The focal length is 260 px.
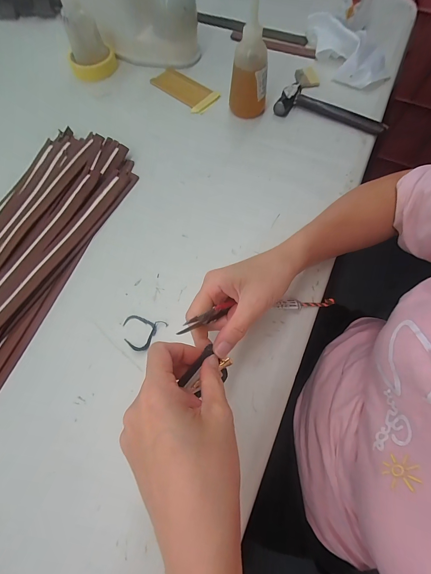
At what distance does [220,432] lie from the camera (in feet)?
0.54

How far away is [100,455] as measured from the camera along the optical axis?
27.6 cm

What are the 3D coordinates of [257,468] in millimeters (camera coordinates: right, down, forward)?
(41, 179, 256)

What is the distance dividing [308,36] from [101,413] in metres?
0.80

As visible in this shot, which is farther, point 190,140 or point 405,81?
point 405,81

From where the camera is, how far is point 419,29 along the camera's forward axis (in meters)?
0.67

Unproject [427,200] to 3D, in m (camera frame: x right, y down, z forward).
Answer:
(0.233, -0.095, 0.284)

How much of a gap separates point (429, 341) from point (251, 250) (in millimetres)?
220

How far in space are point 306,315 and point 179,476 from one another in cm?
24.0

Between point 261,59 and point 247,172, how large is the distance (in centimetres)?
16.9

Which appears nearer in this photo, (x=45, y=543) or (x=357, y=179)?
(x=45, y=543)

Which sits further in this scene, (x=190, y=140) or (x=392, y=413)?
(x=190, y=140)

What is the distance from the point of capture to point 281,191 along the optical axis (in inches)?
16.12

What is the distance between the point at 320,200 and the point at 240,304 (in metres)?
0.26

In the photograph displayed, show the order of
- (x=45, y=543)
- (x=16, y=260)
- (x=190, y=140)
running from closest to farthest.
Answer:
(x=45, y=543)
(x=16, y=260)
(x=190, y=140)

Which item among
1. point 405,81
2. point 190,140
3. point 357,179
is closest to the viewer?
point 357,179

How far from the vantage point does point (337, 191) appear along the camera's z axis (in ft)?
1.33

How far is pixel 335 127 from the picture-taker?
1.505 feet

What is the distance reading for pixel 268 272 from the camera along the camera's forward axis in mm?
248

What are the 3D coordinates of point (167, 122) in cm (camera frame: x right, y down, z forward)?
(-8.9, -30.6, 48.1)

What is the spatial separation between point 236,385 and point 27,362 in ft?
0.83

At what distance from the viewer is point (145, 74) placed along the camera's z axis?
0.53 m

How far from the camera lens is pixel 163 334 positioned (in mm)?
324
